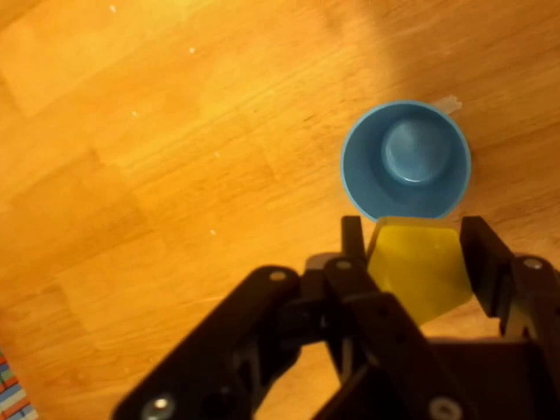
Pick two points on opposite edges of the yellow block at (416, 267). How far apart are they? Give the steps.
True size: about 3.8 cm
Edge pixels: (405, 218), (429, 321)
Apparent size = sqrt((429 - 405)^2 + (321 - 218)^2) = 106 px
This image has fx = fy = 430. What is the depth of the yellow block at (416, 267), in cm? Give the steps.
Depth = focal length * true size / apparent size = 430 * 3.8 / 106 = 15.4 cm
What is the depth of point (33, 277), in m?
0.52
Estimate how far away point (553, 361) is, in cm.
7.9
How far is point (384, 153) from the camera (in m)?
0.34
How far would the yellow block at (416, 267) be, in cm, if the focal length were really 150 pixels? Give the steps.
Depth = focal length * true size / apparent size = 150 * 3.8 / 106 = 5.4 cm
